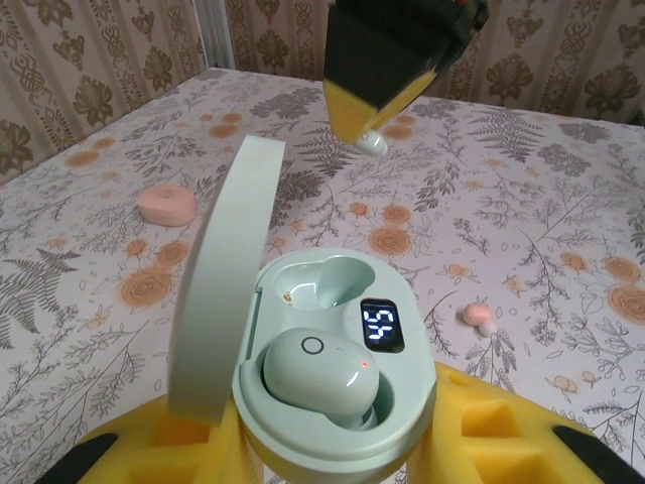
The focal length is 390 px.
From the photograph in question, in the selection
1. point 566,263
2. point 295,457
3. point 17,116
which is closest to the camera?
point 295,457

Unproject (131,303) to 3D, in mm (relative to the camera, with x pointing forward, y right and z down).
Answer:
(323, -161, 50)

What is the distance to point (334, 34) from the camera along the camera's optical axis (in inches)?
7.87

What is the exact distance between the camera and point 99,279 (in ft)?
1.125

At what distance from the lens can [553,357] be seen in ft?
0.907

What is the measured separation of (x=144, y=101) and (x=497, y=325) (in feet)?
2.120

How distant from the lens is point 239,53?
777 mm

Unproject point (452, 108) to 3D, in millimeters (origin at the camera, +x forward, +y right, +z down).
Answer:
(579, 187, -199)

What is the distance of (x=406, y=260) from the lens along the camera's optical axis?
0.351 m

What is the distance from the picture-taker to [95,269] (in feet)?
1.153

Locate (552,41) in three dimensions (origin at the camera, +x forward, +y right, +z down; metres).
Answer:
(0.554, 0.324, -0.286)

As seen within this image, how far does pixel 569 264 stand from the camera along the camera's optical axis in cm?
34.2

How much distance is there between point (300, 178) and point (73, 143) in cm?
36.3

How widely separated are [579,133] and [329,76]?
0.454 metres

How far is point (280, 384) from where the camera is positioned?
6.7cm

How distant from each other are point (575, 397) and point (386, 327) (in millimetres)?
243

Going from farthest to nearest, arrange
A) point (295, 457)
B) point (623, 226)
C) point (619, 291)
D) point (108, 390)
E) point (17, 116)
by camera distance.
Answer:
point (17, 116) → point (623, 226) → point (619, 291) → point (108, 390) → point (295, 457)

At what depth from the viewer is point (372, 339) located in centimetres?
8.0

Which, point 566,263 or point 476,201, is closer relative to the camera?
point 566,263

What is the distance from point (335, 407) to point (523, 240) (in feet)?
1.160

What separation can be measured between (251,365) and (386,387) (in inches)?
1.00

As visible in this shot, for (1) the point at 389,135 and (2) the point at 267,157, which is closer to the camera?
(2) the point at 267,157

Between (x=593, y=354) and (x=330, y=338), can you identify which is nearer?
(x=330, y=338)
